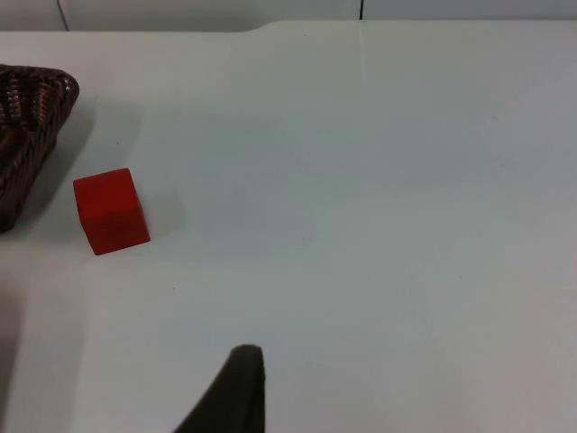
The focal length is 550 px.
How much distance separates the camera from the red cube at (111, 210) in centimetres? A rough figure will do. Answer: About 46 cm.
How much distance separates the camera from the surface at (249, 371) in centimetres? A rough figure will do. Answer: About 10 cm.
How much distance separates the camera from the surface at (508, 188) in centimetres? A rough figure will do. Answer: About 53 cm.
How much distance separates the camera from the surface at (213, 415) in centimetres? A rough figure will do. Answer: About 8 cm.
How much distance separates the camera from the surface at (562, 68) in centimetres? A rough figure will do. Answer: About 66 cm.
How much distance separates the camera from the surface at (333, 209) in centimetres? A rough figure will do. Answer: About 52 cm.
